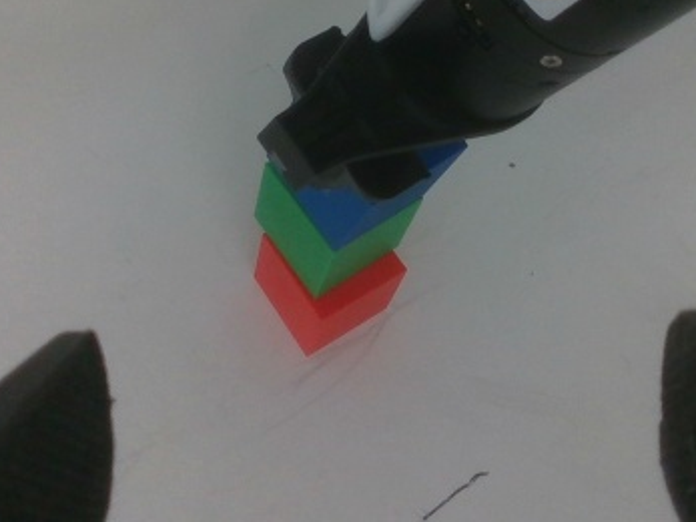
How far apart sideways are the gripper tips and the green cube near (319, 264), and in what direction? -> 23 millimeters left.
